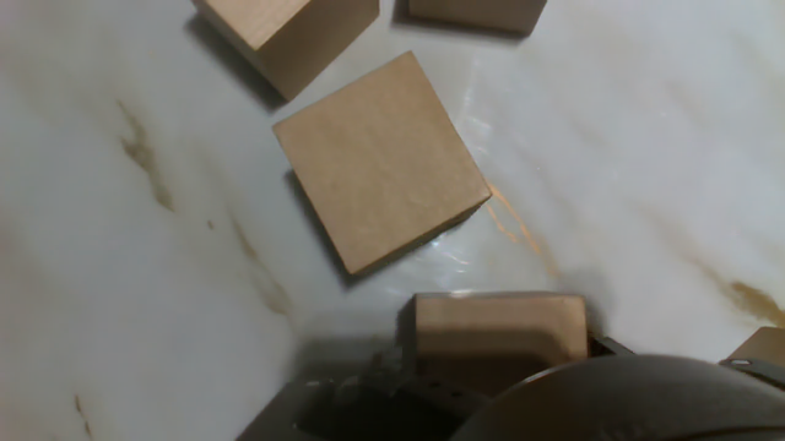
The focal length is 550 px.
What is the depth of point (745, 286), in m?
0.25
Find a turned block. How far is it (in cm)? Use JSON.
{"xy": [494, 338], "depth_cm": 19.0}
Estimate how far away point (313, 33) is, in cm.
22.3
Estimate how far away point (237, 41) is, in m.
0.21
